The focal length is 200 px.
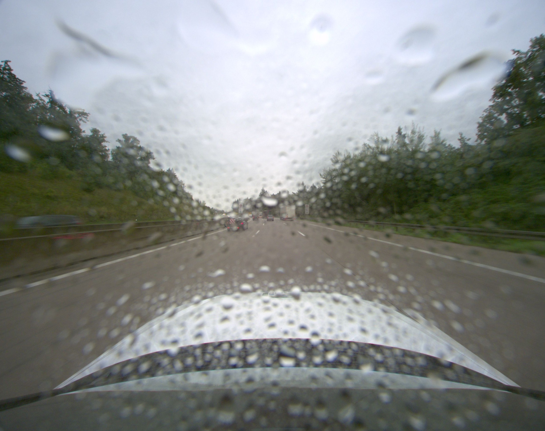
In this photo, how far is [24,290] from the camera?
4394 millimetres

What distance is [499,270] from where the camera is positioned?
5232 mm

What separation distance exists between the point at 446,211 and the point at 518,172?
456 centimetres

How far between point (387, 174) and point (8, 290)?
29452 millimetres

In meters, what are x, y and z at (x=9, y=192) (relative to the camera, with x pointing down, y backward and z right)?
(-2.86, -27.09, -35.39)

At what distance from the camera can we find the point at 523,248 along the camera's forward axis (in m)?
7.72

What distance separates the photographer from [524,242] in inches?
346

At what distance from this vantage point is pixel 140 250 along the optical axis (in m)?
9.57

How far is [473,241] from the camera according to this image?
9767 millimetres

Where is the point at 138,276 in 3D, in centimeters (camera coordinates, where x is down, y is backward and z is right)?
(161, -531, -360)

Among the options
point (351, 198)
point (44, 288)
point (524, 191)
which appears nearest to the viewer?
point (44, 288)

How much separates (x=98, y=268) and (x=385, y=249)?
10.4 metres

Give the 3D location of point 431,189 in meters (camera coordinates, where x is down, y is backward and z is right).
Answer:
(-3.03, -24.89, 18.99)

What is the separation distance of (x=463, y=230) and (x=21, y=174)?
183 ft

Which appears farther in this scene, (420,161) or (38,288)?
(420,161)

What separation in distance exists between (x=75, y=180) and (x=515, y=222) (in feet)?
214

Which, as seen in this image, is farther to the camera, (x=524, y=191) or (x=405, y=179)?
(x=405, y=179)

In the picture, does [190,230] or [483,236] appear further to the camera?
[190,230]

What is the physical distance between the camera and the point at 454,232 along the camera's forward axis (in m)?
11.5

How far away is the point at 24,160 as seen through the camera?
3331 centimetres

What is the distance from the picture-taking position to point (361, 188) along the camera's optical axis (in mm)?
34266

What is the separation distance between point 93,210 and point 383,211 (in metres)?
45.5

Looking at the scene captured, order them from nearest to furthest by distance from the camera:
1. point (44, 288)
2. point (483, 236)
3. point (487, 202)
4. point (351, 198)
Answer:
1. point (44, 288)
2. point (483, 236)
3. point (487, 202)
4. point (351, 198)
